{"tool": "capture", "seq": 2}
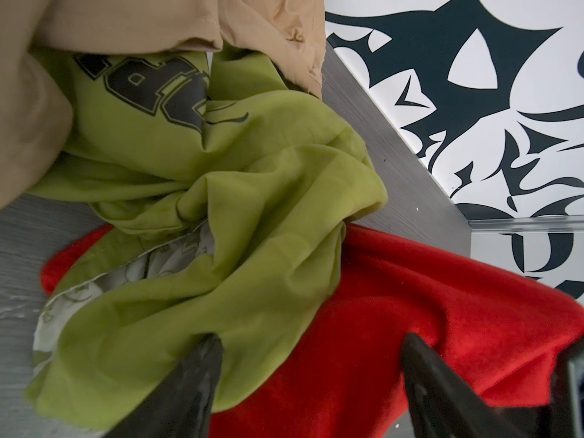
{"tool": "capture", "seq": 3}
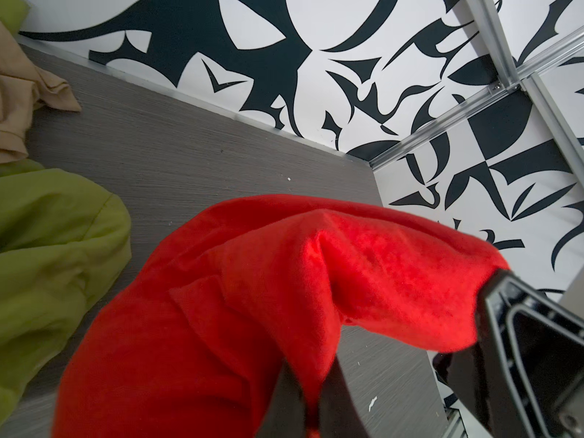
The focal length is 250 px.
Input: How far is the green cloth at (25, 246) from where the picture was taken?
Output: That's 9.3in.
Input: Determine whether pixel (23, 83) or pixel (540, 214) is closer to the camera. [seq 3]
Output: Pixel (23, 83).
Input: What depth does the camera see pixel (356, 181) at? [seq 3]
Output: About 30.0in from the camera.
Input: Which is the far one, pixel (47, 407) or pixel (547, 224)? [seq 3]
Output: Pixel (547, 224) is the more distant one.
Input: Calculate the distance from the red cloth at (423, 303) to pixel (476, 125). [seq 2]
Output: Looks like 21.3in.
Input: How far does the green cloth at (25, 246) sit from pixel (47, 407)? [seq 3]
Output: They're about 5.6in apart.
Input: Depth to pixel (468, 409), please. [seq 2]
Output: That's 2.4in.
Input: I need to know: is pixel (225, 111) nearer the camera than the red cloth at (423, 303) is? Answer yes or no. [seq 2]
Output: No
